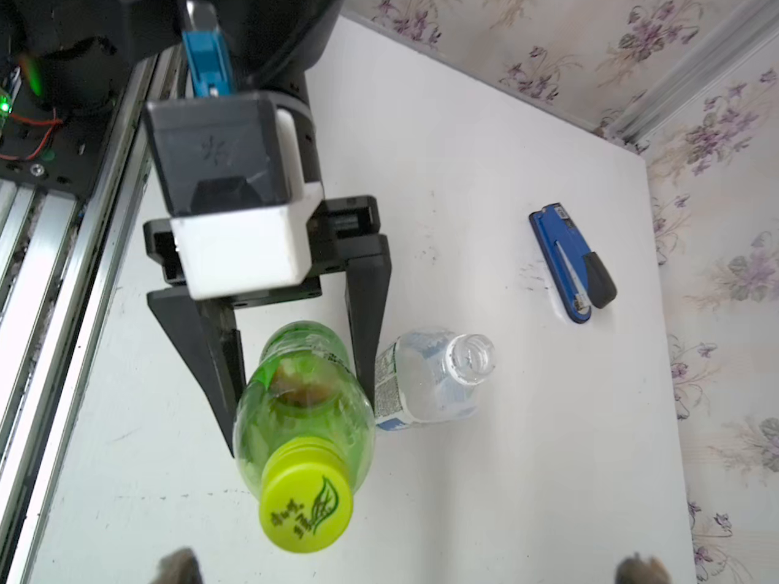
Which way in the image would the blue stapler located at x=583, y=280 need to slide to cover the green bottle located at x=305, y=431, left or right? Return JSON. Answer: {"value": "left"}
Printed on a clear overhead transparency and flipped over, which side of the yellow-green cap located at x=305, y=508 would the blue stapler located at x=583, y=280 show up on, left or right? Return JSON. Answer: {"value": "left"}
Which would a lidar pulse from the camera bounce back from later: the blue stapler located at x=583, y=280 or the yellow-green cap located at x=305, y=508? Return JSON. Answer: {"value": "the blue stapler"}
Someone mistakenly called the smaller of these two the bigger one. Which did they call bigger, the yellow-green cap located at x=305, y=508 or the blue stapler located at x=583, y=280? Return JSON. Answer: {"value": "the yellow-green cap"}
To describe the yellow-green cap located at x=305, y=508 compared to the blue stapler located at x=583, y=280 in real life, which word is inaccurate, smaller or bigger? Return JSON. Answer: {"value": "bigger"}
